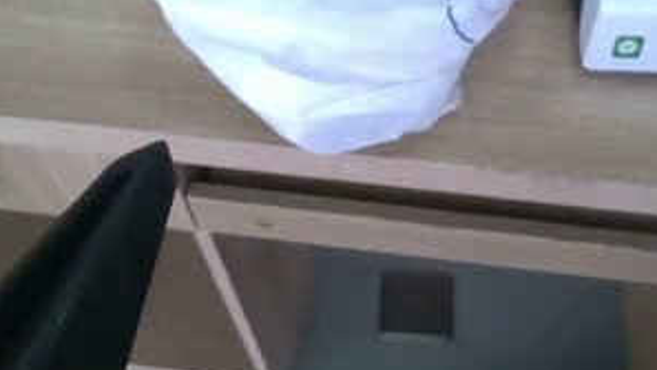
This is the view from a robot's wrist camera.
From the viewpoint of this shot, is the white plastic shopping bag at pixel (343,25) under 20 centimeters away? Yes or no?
No

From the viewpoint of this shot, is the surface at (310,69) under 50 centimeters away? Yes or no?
Yes

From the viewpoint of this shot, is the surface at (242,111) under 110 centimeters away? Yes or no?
Yes

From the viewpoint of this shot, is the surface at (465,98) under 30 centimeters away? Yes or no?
No

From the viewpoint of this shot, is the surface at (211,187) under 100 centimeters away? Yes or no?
Yes

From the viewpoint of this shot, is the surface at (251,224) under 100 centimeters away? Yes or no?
Yes

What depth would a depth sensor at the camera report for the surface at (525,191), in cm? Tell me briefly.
I'd say 43.3 centimeters.

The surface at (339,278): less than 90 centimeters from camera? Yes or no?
No

